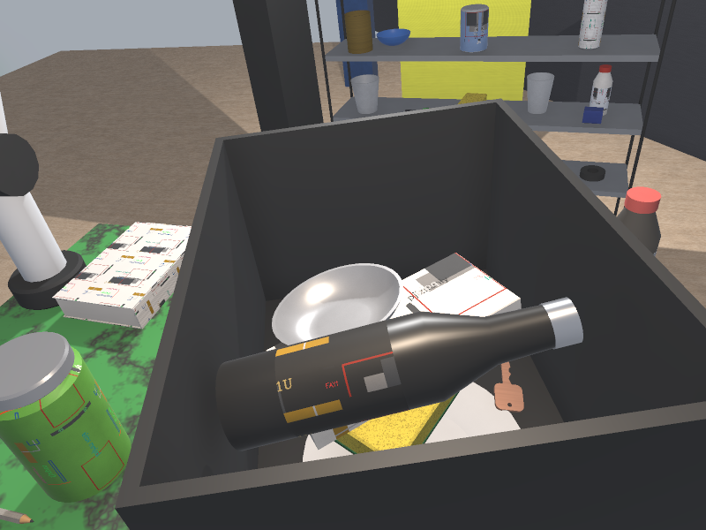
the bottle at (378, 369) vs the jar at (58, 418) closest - The bottle.
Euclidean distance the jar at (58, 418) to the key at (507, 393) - 38.3 centimetres.
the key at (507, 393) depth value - 49.1 centimetres.
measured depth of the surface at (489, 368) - 33.5 centimetres.
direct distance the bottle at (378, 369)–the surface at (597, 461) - 12.8 centimetres.
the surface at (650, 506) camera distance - 27.3 centimetres.
